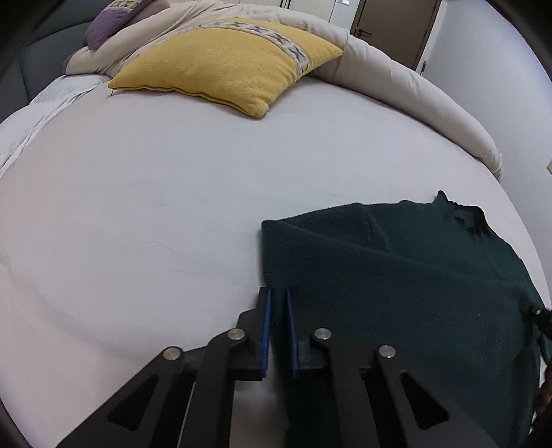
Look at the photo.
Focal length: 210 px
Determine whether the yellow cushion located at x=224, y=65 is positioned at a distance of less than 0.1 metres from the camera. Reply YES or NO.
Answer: NO
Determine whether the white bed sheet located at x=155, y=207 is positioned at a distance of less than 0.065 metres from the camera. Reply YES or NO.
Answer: NO
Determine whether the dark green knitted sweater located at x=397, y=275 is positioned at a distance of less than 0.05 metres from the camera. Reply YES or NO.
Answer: NO
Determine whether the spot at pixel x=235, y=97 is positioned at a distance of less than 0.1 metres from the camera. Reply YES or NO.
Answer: NO
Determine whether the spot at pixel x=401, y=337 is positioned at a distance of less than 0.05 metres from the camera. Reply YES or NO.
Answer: NO
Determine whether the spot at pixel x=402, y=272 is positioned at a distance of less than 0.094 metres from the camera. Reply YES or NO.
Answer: NO
